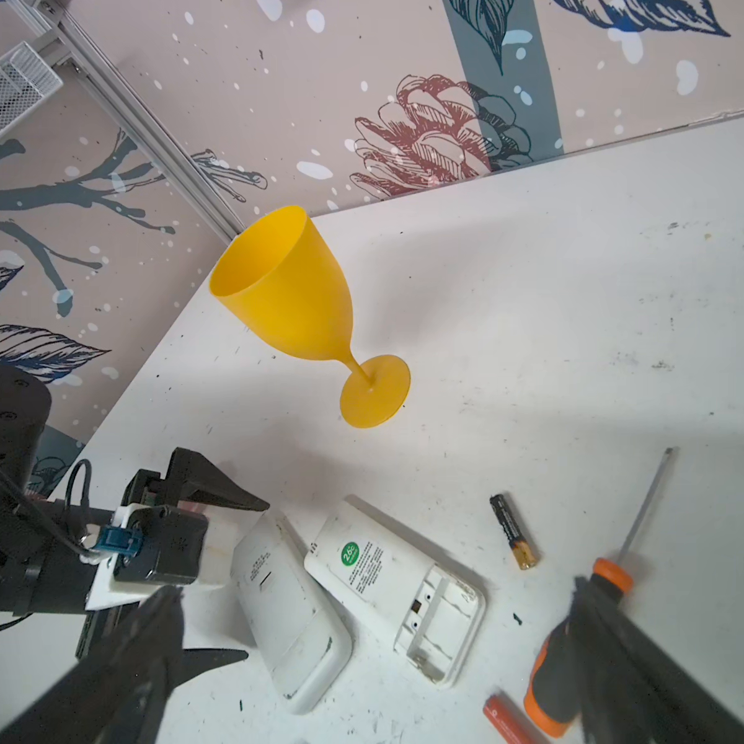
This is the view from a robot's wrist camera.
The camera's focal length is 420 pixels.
<question>Which half of the picture (left or right) would you mask so that the black-and-gold battery at pixel x=514, y=532 stays visible?</question>
<answer>Left.</answer>
<question>Which side of the remote control, right or left in the image, would need padding to protect it from a sideways knock against the black-and-gold battery at pixel x=514, y=532?</question>
<answer>Right.</answer>
<question>If a vertical line swept across the image from left to right, which would it hit last: the orange battery at pixel x=508, y=718 or the remote control?</question>
<answer>The orange battery.</answer>
